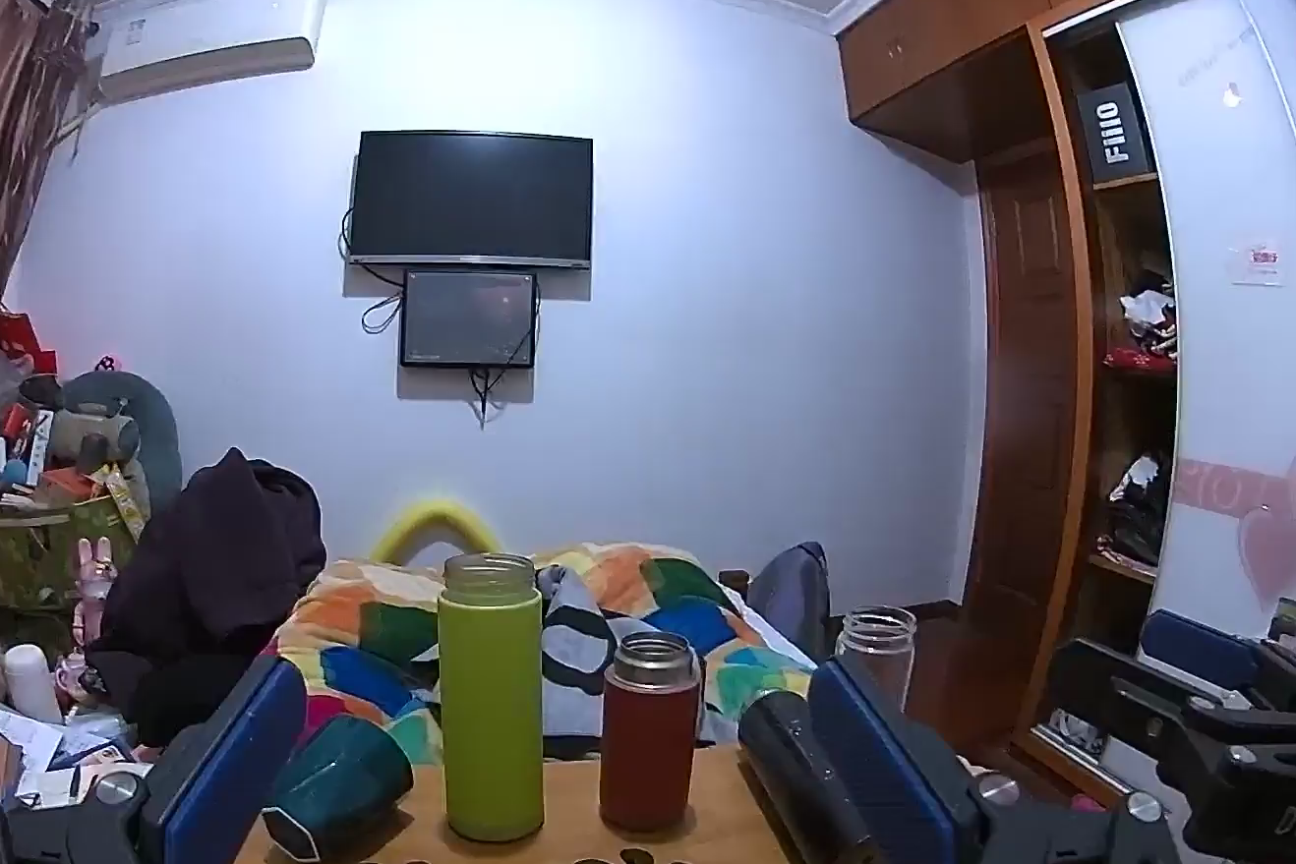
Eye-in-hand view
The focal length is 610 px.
the green bottle span across (centimeters): 6.0
depth of the colourful quilt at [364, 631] (centimeters): 86.0
the dark green cup distance to camera (centimeters): 31.6
